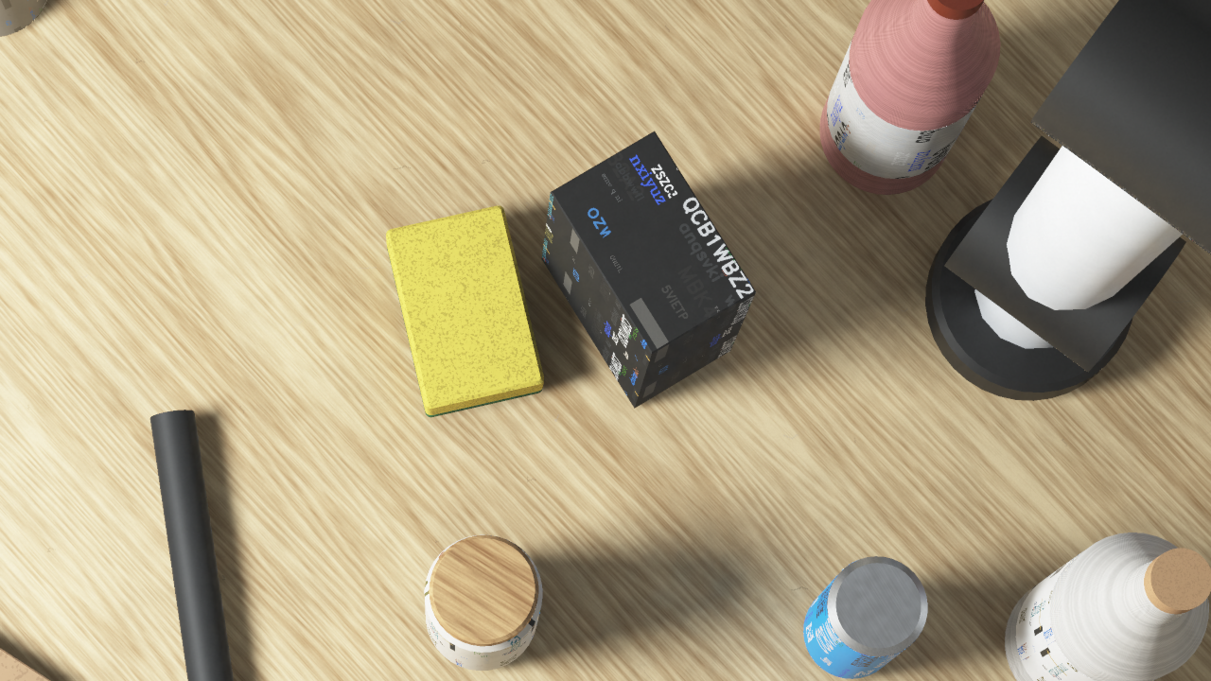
Prompt: What's the depth to the bottle at pixel <1113, 614>?
a) 2.62 metres b) 1.75 metres
Response: b

Prompt: What's the depth to the can at pixel <865, 618>?
a) 1.84 metres b) 3.96 metres c) 8.55 metres d) 18.43 metres
Response: a

Prompt: What's the depth to the jar at pixel <482, 602>?
a) 0.53 metres b) 1.21 metres c) 1.84 metres d) 0.80 metres
Response: c

